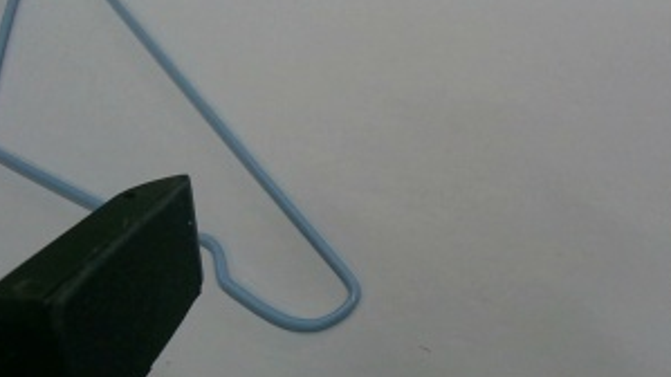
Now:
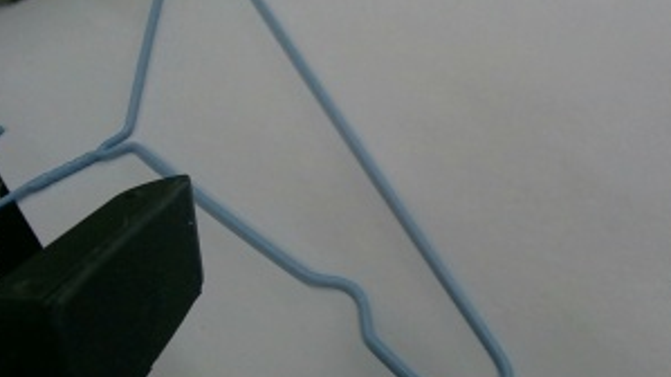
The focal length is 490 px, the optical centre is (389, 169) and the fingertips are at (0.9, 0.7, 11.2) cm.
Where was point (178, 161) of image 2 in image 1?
[37, 158]
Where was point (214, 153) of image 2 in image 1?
[75, 149]
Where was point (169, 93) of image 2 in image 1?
[24, 95]
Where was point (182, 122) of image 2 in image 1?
[39, 120]
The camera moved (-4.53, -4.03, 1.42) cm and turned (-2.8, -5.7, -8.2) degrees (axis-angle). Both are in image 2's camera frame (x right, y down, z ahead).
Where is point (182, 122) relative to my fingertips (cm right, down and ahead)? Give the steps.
Match in image 1: (39, 120)
Lens distortion: small
Corrected for the turn = (39, 120) rotated by (2.8, 5.7, 8.2) degrees = (117, 56)
Shift in y = 56 − 122 = -66 px
Pixels from centre = 56 − 169 = -113 px
Depth = (focal length × move down − pixels from centre × move ahead) ÷ shift = (490 × (-4.03) − (-113) × 1.42) ÷ (-66) = (-1974.7 − (-160.46)) ÷ (-66) = -1814.24 ÷ (-66) = 27.5 cm
Right of the camera = (x − centre x) × depth ÷ focal length = (182 − 389) × 27.5 ÷ 490 = -11.6 cm
Down from the camera = (y − centre y) × depth ÷ focal length = (122 − 169) × 27.5 ÷ 490 = -2.6 cm
Offset = (right, down, depth) − fingertips = (-11.6, -2.6, 27.5) − (0.9, 0.7, 11.2) = (-12.5, -3.3, 16.3) cm
Would the fingertips close on that exact spot? no
